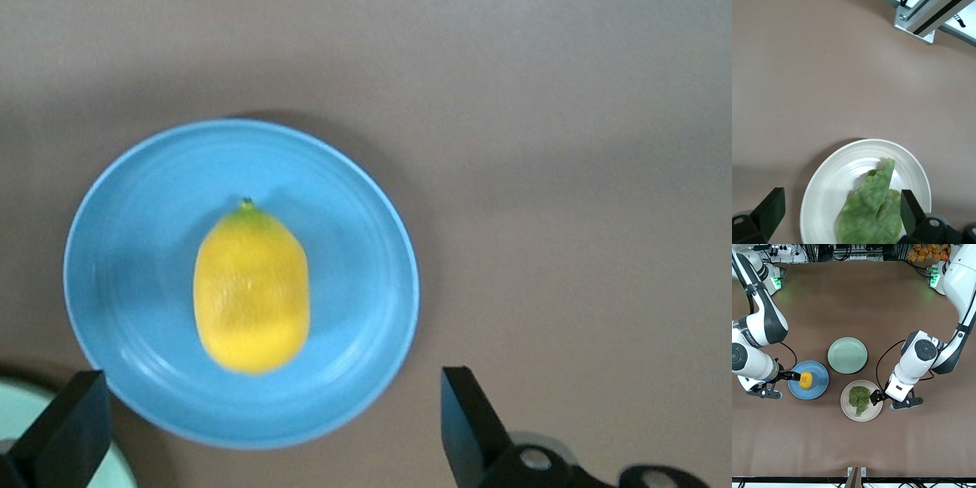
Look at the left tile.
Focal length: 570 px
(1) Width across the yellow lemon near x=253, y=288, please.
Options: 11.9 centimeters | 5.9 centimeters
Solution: 5.9 centimeters
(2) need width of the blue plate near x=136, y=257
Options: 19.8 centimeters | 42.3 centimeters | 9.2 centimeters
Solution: 19.8 centimeters
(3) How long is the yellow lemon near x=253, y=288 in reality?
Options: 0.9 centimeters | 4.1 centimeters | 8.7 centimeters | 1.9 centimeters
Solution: 8.7 centimeters
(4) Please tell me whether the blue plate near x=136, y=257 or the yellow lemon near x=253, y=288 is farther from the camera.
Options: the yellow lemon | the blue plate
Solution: the blue plate
